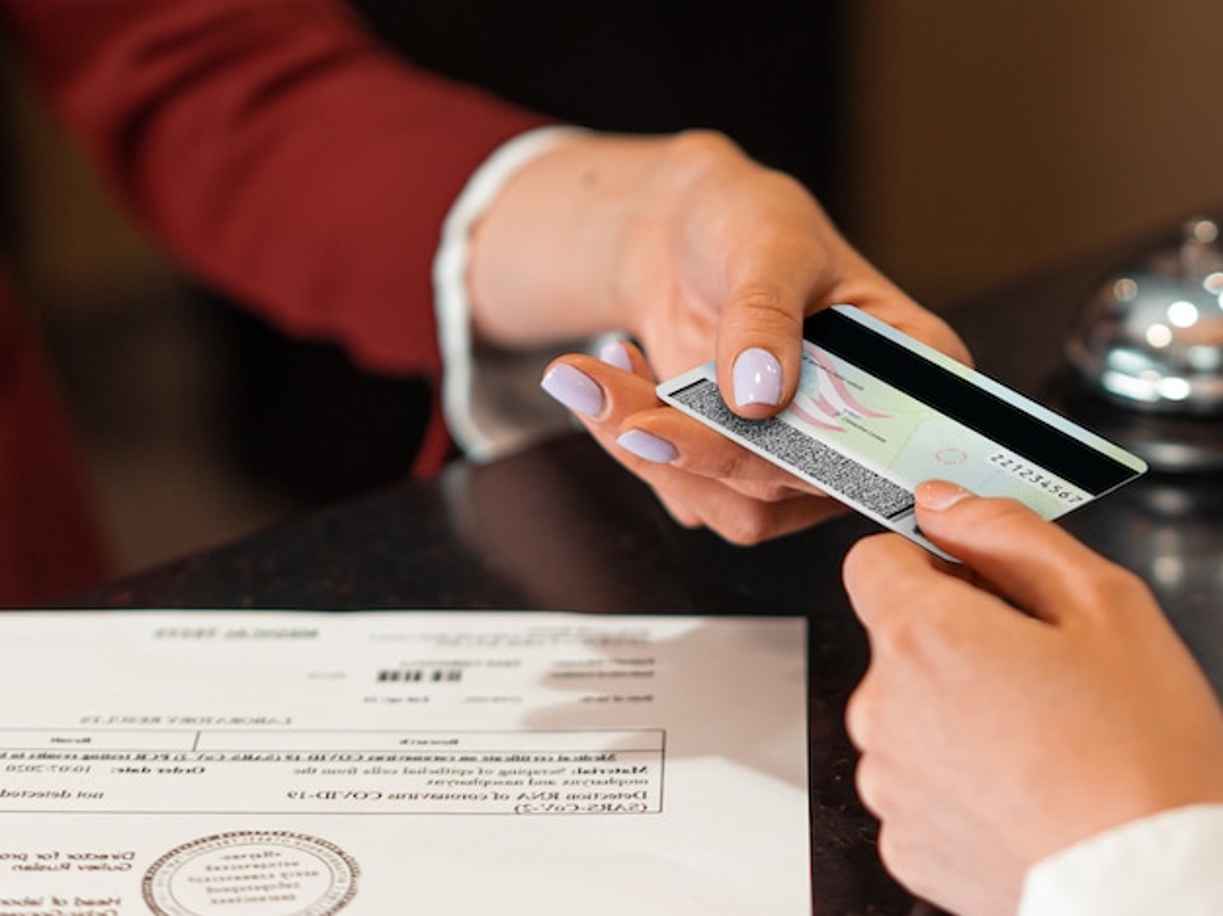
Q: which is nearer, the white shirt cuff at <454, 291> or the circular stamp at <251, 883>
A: The circular stamp
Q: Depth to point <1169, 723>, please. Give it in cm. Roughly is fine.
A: Around 51 cm
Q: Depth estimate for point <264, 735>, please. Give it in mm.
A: Around 577 mm
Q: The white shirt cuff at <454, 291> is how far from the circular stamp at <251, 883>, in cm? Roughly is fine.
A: Around 25 cm
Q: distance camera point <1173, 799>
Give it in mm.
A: Around 497 mm
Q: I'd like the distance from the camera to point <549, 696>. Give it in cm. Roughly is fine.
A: Around 59 cm
